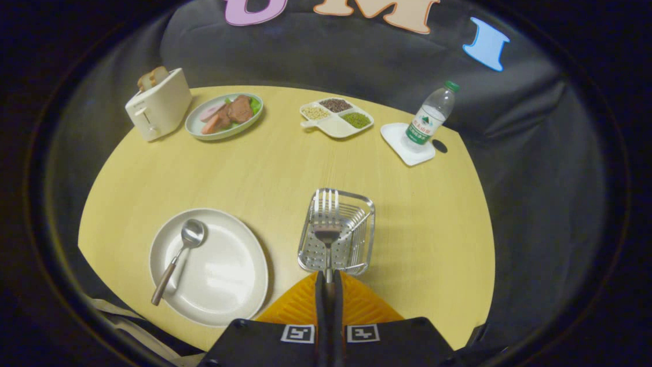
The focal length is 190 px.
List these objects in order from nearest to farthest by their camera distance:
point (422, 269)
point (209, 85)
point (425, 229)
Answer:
point (422, 269) < point (425, 229) < point (209, 85)

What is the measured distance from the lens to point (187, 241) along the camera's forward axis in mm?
231

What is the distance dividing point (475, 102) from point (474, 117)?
71mm

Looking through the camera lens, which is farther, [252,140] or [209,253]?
[252,140]

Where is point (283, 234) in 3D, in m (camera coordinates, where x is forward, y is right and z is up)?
(0.285, -0.068, -0.091)

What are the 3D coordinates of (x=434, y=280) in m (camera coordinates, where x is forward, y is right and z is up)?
(0.258, 0.197, -0.197)

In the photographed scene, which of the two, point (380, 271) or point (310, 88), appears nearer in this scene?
point (380, 271)

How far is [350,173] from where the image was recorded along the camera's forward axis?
1.203ft

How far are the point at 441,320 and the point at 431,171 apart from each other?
0.377m

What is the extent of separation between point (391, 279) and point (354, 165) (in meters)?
0.254

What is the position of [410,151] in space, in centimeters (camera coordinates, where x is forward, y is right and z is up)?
(42.1, 20.1, 9.3)

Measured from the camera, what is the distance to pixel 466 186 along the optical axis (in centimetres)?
38.7

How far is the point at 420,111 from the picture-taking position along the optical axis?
0.341 meters

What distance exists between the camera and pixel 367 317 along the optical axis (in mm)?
70

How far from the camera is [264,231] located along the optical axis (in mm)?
284

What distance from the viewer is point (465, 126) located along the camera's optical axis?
0.525m

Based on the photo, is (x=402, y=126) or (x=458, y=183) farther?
(x=402, y=126)

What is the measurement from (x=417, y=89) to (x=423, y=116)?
10.61 inches

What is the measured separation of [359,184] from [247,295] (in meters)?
0.293

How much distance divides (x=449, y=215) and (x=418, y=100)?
1.457 ft

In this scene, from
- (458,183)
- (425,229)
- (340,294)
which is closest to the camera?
(340,294)

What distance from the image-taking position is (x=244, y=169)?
343 mm

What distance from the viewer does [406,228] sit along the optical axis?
312 millimetres
